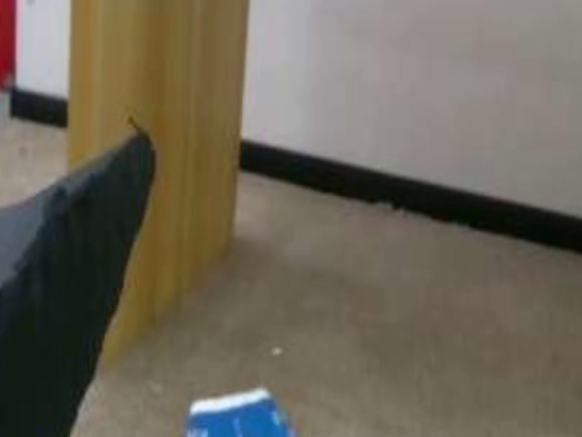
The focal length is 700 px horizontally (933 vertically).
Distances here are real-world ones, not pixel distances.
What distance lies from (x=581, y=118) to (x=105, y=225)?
3.796 feet

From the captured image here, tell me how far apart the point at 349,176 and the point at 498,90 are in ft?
0.960

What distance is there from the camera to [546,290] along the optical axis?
3.382 ft

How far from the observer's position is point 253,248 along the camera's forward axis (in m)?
1.064

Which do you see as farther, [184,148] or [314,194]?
[314,194]

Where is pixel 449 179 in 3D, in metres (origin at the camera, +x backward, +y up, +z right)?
(-1.225, 0.052, 0.284)

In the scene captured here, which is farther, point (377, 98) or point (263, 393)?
point (377, 98)

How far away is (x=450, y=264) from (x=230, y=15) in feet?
1.445

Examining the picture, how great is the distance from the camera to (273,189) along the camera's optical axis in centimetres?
128.2

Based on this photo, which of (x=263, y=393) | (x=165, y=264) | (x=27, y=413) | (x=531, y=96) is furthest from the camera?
(x=531, y=96)

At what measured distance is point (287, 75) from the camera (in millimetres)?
1285

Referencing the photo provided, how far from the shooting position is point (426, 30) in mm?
1192

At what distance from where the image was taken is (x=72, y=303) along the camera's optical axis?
102 millimetres

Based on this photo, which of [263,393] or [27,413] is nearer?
[27,413]

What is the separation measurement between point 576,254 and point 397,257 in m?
0.338

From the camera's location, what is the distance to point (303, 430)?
0.716 meters

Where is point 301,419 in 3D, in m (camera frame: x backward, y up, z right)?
(-0.734, -0.155, 0.013)

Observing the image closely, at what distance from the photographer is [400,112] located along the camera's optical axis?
1231mm

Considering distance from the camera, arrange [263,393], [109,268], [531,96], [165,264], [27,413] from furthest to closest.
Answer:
[531,96] > [165,264] > [263,393] > [109,268] > [27,413]

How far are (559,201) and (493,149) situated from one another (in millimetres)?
133

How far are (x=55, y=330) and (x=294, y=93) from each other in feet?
3.947

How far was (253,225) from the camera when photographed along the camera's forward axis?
3.726 ft

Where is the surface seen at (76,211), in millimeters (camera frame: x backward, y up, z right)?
(-103, 1, -30)
